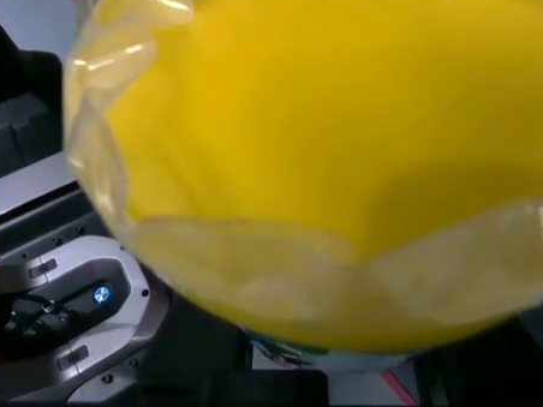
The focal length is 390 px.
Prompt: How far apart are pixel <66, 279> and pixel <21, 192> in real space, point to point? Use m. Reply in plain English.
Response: Best guess: 0.120 m.

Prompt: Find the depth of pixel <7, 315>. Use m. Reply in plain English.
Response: Estimated at 0.401 m.

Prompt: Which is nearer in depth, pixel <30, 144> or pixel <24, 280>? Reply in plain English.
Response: Pixel <24, 280>, I think.

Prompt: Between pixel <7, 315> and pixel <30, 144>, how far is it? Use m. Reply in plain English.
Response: Estimated: 0.211 m.

